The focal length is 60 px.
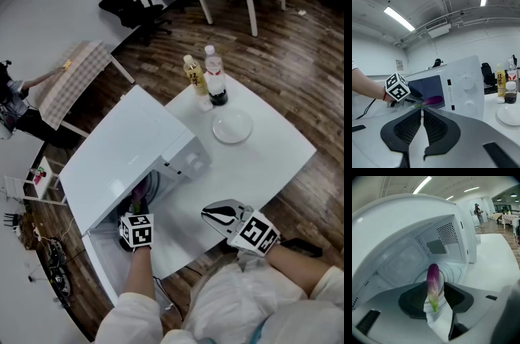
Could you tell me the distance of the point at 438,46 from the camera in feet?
9.036

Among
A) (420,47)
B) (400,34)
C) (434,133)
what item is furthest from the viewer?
(420,47)

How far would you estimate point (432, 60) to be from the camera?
296.4 cm

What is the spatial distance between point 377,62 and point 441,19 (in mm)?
2928

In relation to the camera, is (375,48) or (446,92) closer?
(446,92)

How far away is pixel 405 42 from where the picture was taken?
99.74 inches

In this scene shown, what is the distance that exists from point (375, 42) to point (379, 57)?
71.5 centimetres

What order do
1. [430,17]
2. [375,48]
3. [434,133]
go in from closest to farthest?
[434,133] < [375,48] < [430,17]

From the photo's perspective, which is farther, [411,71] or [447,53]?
[411,71]

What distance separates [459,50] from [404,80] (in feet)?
9.798

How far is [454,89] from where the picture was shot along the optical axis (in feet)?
0.676

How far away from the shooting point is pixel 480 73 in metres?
0.162

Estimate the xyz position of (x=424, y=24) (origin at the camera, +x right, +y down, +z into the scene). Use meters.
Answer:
(-0.320, -2.188, 1.737)

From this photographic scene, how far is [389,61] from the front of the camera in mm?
2176

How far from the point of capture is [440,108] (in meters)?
0.331

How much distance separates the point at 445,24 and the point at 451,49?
1.129 meters

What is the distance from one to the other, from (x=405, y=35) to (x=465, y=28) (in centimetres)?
290.6

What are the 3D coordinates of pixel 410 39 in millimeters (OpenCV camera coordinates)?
(-1152, -2167, 2440)

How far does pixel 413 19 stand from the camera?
1630 millimetres

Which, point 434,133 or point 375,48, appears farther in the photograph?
point 375,48

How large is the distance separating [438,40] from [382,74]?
2957 mm

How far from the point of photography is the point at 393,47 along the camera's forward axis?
93.90 inches

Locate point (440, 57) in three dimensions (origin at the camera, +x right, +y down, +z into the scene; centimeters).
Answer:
(23.6, -121.7, 284.7)
